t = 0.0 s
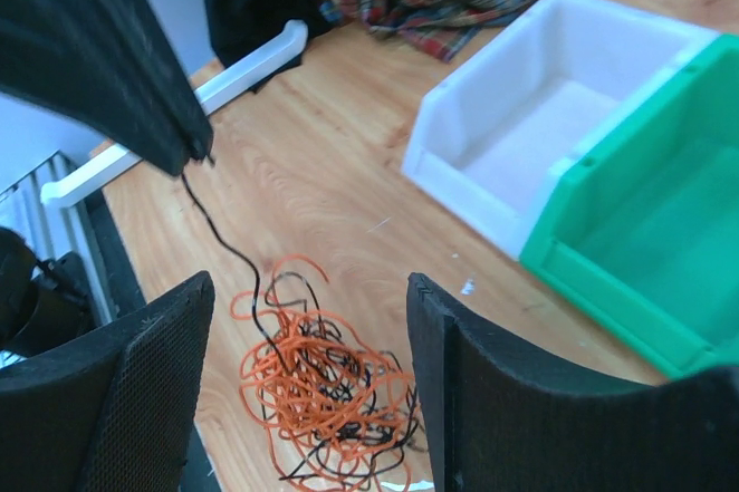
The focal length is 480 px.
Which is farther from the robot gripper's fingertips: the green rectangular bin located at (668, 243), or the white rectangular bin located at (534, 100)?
white rectangular bin
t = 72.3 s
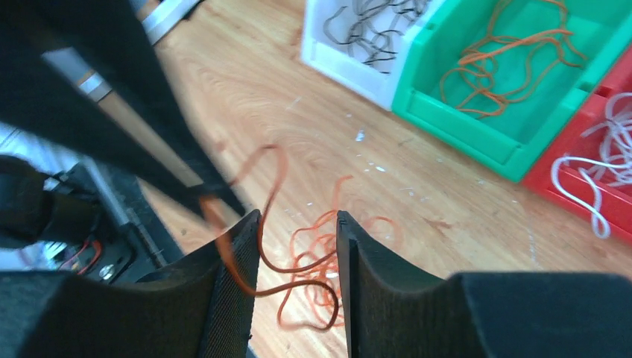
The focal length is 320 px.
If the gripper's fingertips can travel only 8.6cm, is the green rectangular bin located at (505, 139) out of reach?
yes
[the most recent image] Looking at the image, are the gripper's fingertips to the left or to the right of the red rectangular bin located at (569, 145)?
left
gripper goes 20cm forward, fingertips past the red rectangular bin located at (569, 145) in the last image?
yes
